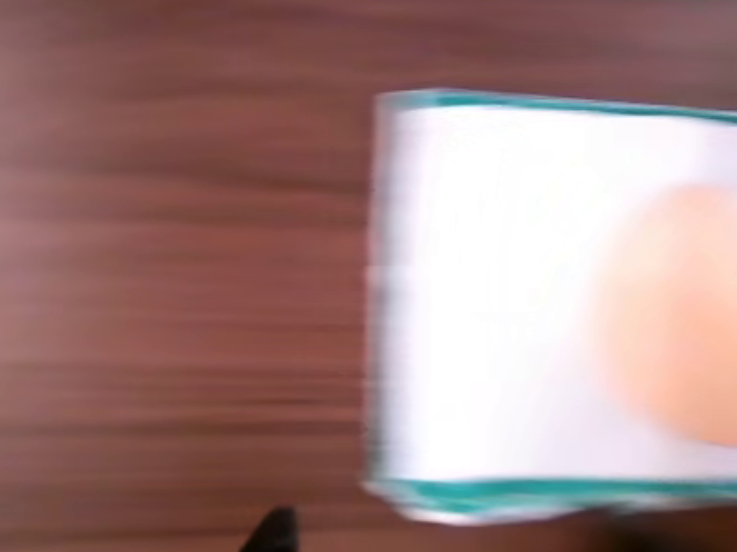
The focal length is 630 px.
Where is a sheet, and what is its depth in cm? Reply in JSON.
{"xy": [484, 310], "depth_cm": 20.5}
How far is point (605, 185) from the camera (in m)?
0.213
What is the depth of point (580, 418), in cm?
21.0
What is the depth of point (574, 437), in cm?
21.0
